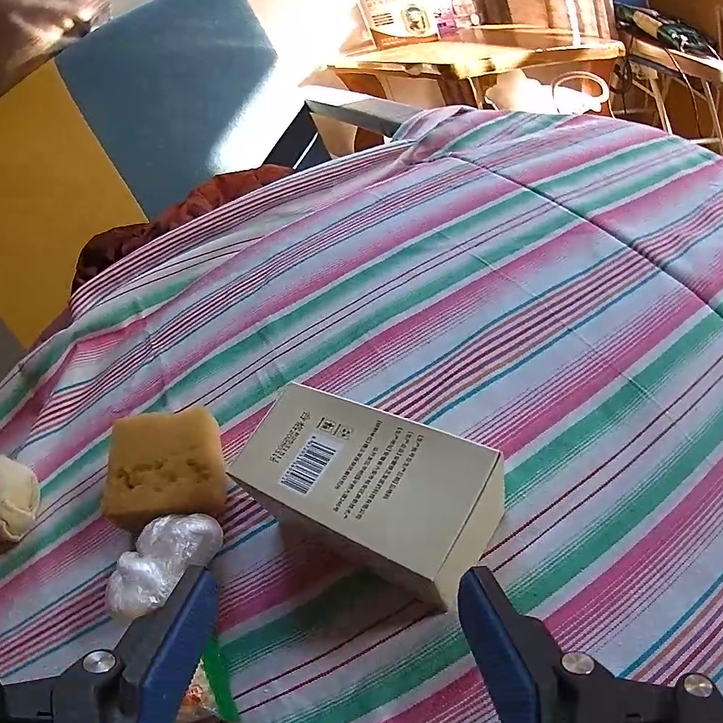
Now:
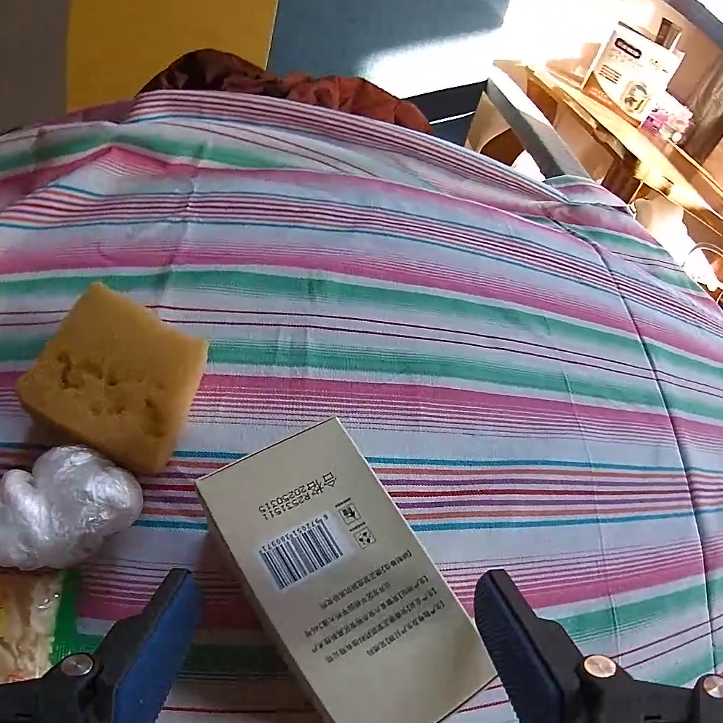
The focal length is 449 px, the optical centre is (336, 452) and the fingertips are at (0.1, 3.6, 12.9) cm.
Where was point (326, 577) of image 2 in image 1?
[331, 469]
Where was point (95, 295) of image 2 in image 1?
[120, 428]
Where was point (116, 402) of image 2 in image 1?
[168, 476]
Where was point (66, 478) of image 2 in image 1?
[158, 536]
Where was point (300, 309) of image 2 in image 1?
[262, 353]
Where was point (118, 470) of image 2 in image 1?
[192, 514]
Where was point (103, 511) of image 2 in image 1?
[190, 539]
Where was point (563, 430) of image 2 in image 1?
[498, 292]
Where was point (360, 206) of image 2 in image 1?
[264, 263]
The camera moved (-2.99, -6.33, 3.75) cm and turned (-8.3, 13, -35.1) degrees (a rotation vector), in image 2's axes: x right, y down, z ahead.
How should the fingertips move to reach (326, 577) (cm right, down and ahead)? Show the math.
In image 1: (331, 469)
Lens distortion: small
Without the rotation = (331, 469) rotated by (8.3, -13, 35.1) degrees = (244, 370)
Parallax in y = 370 - 577 = -207 px
Pixels from centre = 370 - 452 = -82 px
Depth = (focal length * move down - pixels from centre * move ahead) / parallax = (449 * (-6.33) - (-82) * 3.75) / (-207) = (-2842.17 - (-307.5)) / (-207) = -2534.67 / (-207) = 12.2 cm
Right of the camera = (x - centre x) * depth / focal length = (326 - 336) * 12.2 / 449 = -0.3 cm
Down from the camera = (y - centre y) * depth / focal length = (577 - 452) * 12.2 / 449 = 3.4 cm
Offset = (right, down, depth) - fingertips = (-0.3, 3.4, 12.2) - (0.1, 3.6, 12.9) = (-0.4, -0.2, -0.7) cm
Would the fingertips close on that exact spot? yes
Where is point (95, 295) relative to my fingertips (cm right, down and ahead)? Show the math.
In image 1: (120, 428)
Lens distortion: significant, but it mostly cancels in the depth
Without the rotation = (120, 428) rotated by (8.3, -13, 35.1) degrees = (59, 179)
Parallax in y = 179 - 295 = -116 px
Pixels from centre = 179 - 452 = -273 px
Depth = (focal length * move down - pixels from centre * move ahead) / parallax = (449 * (-6.33) - (-273) * 3.75) / (-116) = (-2842.17 - (-1023.75)) / (-116) = -1818.42 / (-116) = 15.7 cm
Right of the camera ≈ -9.9 cm
Down from the camera ≈ -6.4 cm
Offset = (right, down, depth) - fingertips = (-9.9, -6.4, 15.7) - (0.1, 3.6, 12.9) = (-10.0, -10.0, 2.8) cm
Would the fingertips close on that exact spot? no
